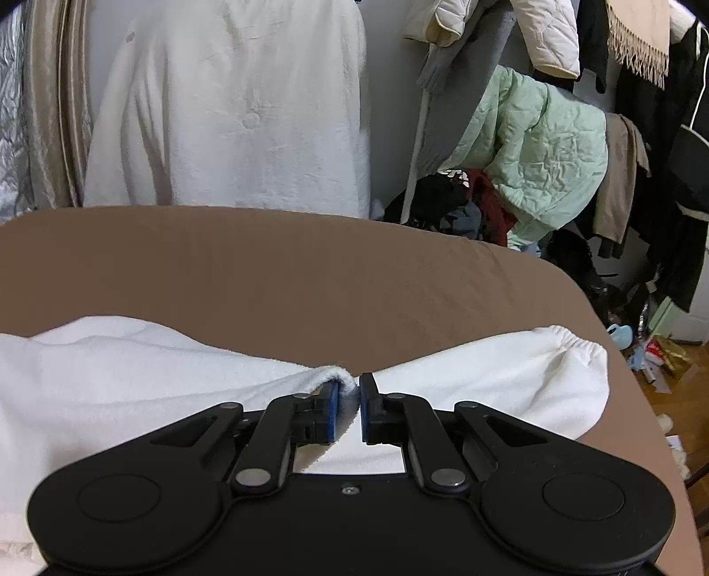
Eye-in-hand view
Query: Estimate depth: the surface at (x=410, y=81).
(1) 46.3 centimeters (2) 76.5 centimeters
Result: (2)
Query: How much farther from the camera is the surface at (x=606, y=303) than the surface at (x=334, y=263)?
(1) 128.4 centimeters (2) 617.7 centimeters (3) 58.6 centimeters (4) 281.7 centimeters
Result: (3)
Query: is the surface at (x=412, y=132) nearer to camera compared to the surface at (x=417, y=364)
(1) No (2) Yes
Result: (1)
Query: Looking at this photo, what's the depth of the surface at (x=567, y=218)?
(1) 56.9 centimeters (2) 80.4 centimeters
Result: (2)
Query: From the surface at (x=606, y=303), how far is the surface at (x=412, y=132)?
(1) 100.1 centimeters (2) 182.0 centimeters (3) 602.1 centimeters (4) 331.0 centimeters
Result: (1)
Query: Give me the range from the camera to the surface at (x=402, y=200).
(1) 32.7 centimeters (2) 55.0 centimeters (3) 92.4 centimeters
Result: (3)
Query: Checking: how far is the surface at (x=567, y=218) from the surface at (x=417, y=364)?
(1) 40.7 centimeters (2) 28.3 centimeters (3) 58.4 centimeters (4) 83.9 centimeters
Result: (4)
